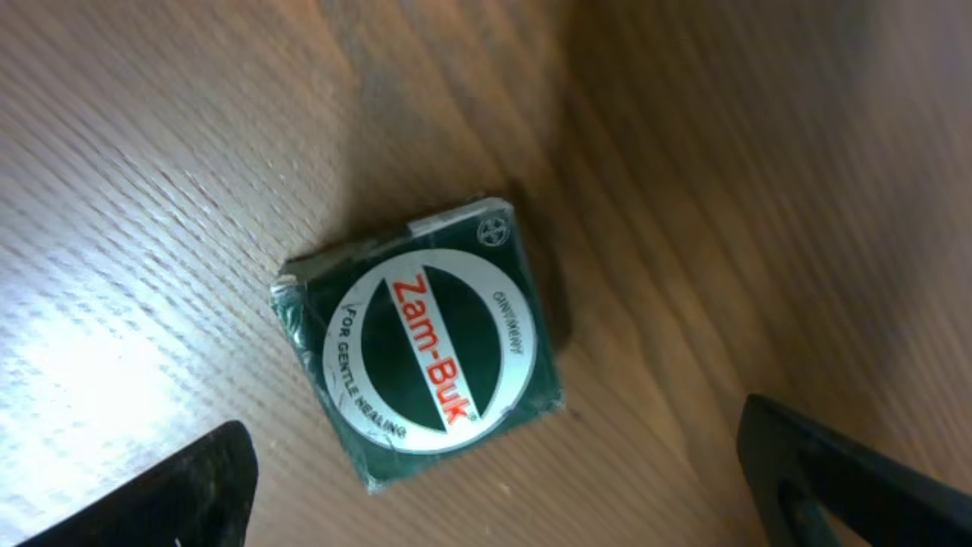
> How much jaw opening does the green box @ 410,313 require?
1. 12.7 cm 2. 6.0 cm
2.
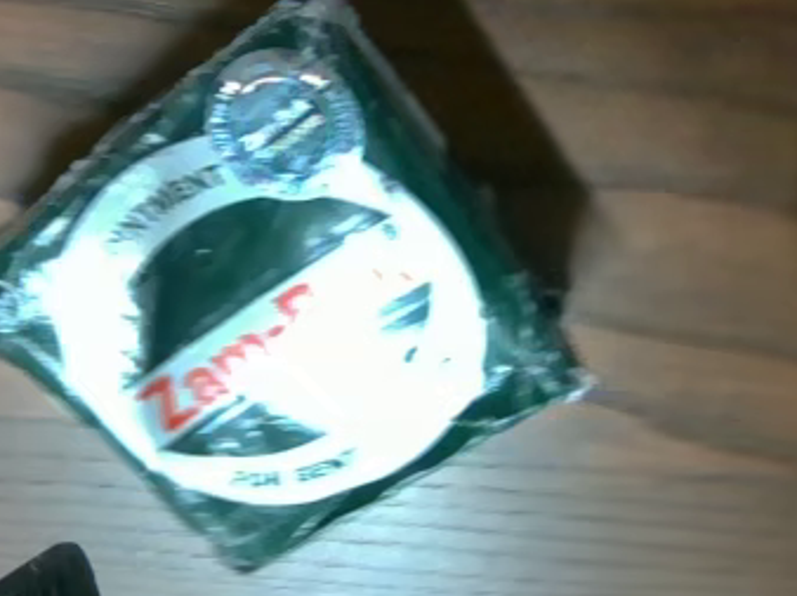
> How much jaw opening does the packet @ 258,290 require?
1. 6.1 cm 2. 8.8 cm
1.
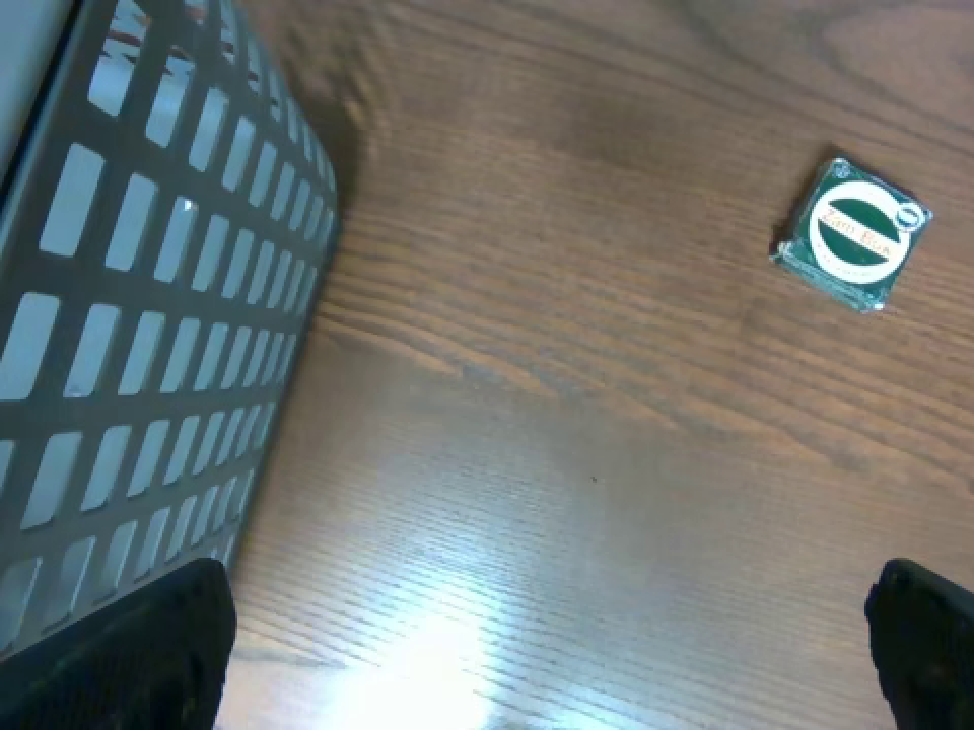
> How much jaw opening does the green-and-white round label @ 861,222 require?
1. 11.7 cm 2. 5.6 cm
2.
